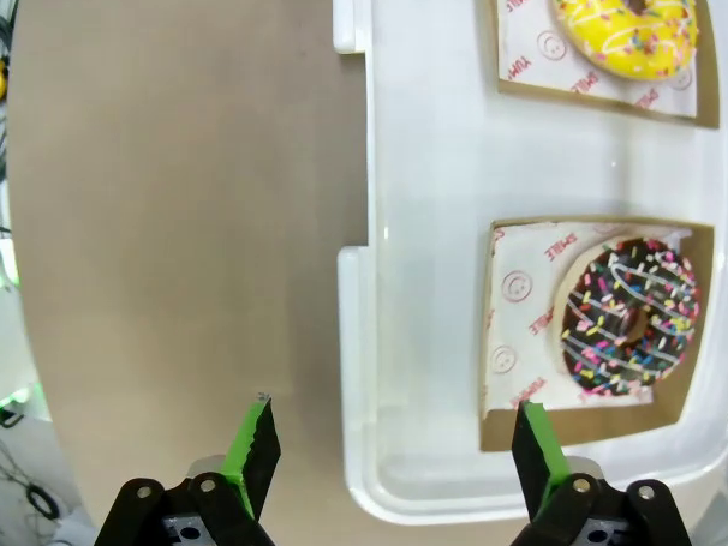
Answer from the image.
**From the camera's point of view, is point (x=604, y=186) more than 0.4 metres away?
A. Yes B. No**
B. No

**I'm wondering how far point (x=597, y=105) is from point (x=79, y=501).
A. 4.128 metres B. 7.882 metres C. 1.132 metres D. 2.162 metres**
D. 2.162 metres

**Q: distance between point (x=114, y=21) and point (x=604, y=186)?
A. 0.155 metres B. 0.322 metres C. 1.394 metres D. 0.670 metres**
B. 0.322 metres

**Distance of point (x=648, y=214) from camera < 0.29 metres?
A. Yes B. No**
A. Yes

**Point (x=272, y=337) and point (x=597, y=105): which of them is farther from the lens?
A. point (x=272, y=337) B. point (x=597, y=105)**
A. point (x=272, y=337)

**Tell me the distance from the viewpoint to point (x=114, y=21).
A. 0.049 metres B. 0.103 metres C. 0.217 metres**
C. 0.217 metres

